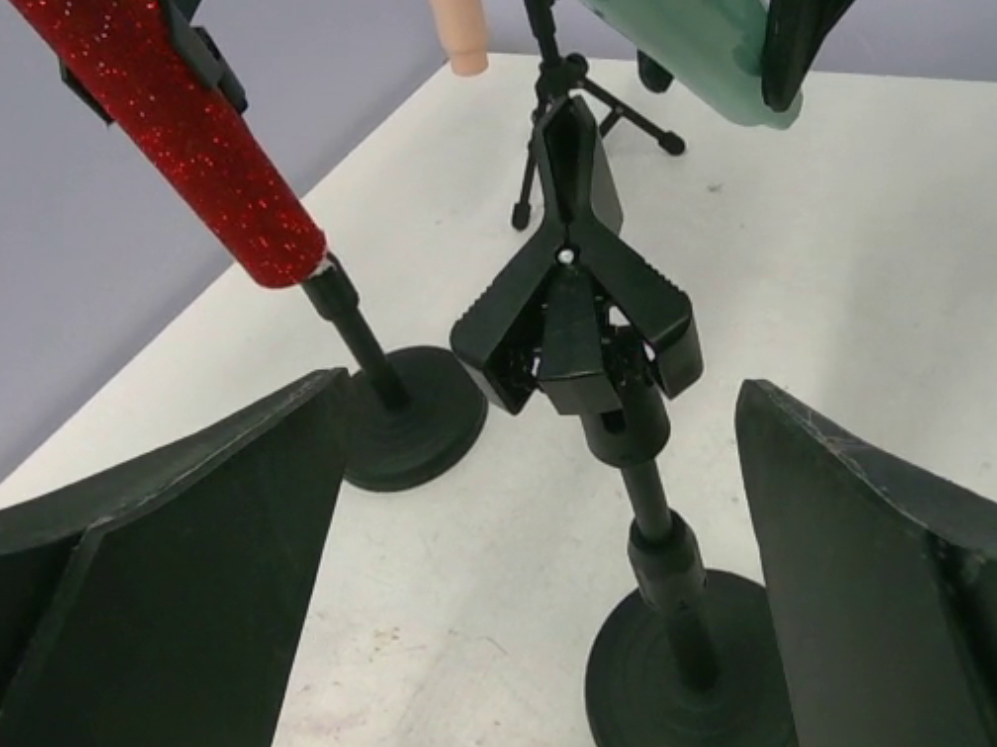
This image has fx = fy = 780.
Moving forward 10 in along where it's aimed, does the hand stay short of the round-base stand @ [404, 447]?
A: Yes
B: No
B: No
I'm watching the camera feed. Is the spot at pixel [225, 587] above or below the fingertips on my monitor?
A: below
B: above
A: below
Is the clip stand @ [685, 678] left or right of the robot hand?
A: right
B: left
A: right
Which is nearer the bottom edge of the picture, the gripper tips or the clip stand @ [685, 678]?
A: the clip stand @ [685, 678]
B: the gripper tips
A: the clip stand @ [685, 678]
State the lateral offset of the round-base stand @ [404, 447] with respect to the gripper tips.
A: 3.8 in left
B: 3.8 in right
A: 3.8 in left
